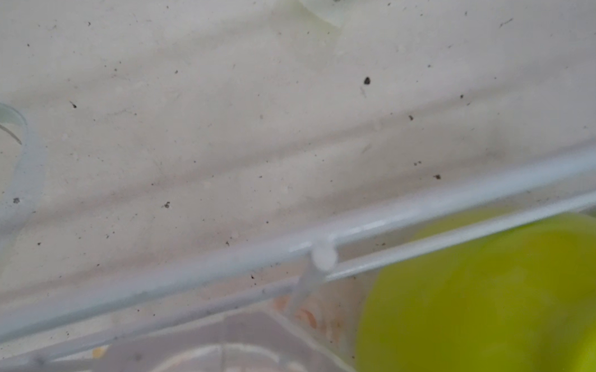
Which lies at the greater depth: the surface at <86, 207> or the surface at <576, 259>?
the surface at <86, 207>
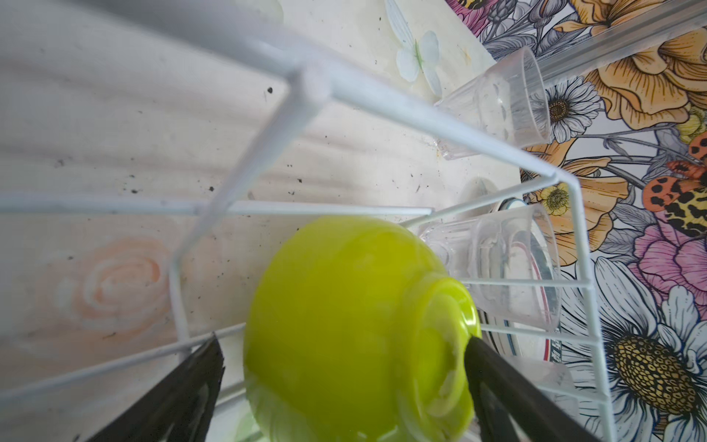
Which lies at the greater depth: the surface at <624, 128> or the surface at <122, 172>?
the surface at <624, 128>
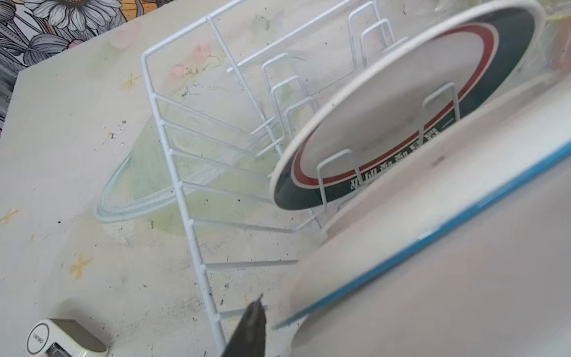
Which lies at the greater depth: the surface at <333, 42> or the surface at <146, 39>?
the surface at <146, 39>
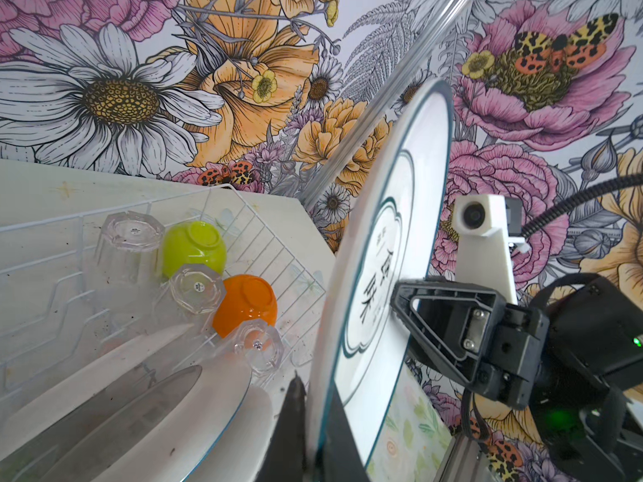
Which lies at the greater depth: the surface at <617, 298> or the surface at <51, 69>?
the surface at <51, 69>
